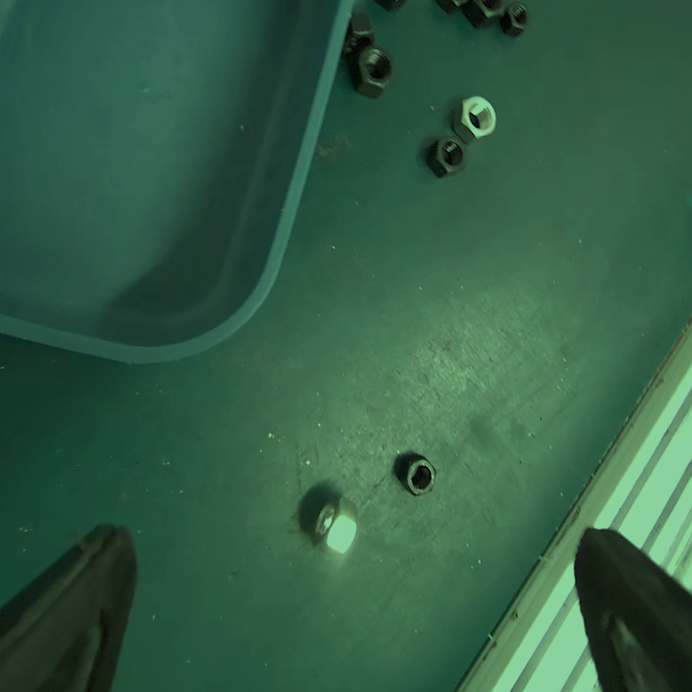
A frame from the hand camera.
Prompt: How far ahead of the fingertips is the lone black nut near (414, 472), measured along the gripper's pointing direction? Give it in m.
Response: 0.130m

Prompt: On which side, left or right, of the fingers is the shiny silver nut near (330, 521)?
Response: left

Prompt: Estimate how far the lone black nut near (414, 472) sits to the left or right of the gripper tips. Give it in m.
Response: right 0.033m

